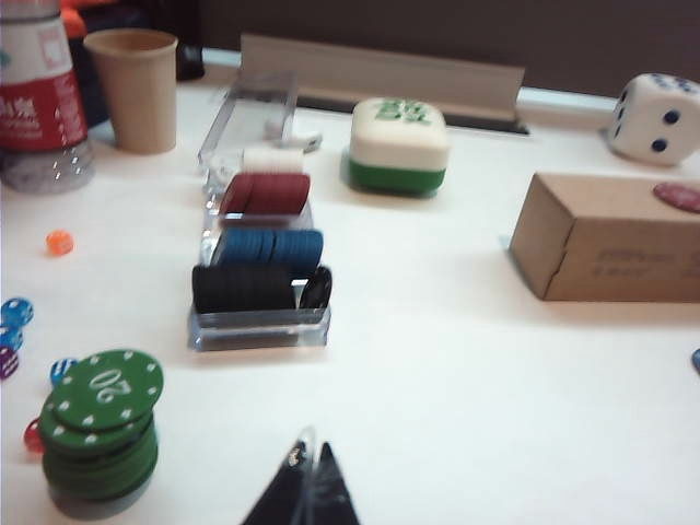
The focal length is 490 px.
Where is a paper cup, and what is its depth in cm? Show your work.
Position in the image: (132, 89)
Edge pixels: (131, 28), (131, 152)
Apparent size = 152 - 28 = 124 px
True size ≈ 10.7 cm
Depth = focal length * true size / apparent size = 490 * 10.7 / 124 = 42.3 cm
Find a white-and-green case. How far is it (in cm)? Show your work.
Position in the image: (399, 146)
Edge pixels: (350, 141), (448, 151)
Apparent size = sqrt((448 - 350)^2 + (151 - 141)^2) = 99 px
True size ≈ 8.3 cm
Depth = focal length * true size / apparent size = 490 * 8.3 / 99 = 41.1 cm
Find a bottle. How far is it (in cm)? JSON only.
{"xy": [38, 98], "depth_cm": 34.5}
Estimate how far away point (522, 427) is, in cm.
25.7
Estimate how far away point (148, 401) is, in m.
0.189
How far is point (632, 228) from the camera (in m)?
0.316
